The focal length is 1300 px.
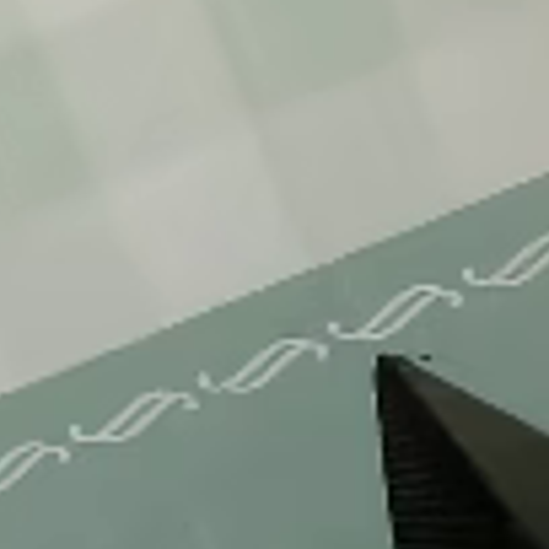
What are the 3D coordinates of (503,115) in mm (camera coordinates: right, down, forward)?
(54, -38, 310)

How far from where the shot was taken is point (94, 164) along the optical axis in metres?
0.30

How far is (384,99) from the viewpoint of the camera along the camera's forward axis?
12.05 inches

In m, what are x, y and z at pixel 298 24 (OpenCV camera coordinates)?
(0.006, -0.058, 0.299)

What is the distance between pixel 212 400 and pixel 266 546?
4.2cm

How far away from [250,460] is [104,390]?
4.1cm

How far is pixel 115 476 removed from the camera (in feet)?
1.07

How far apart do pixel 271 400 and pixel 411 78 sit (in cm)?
8.6

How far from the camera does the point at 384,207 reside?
31.4cm

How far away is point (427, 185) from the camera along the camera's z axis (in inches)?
12.33

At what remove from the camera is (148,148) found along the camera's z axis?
0.30 meters

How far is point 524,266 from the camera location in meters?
0.32

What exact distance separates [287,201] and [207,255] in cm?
2.3

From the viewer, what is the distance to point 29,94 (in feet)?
0.97

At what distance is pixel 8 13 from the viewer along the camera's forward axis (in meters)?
0.29

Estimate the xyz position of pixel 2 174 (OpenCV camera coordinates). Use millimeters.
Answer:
(-64, -24, 302)

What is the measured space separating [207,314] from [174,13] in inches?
2.91
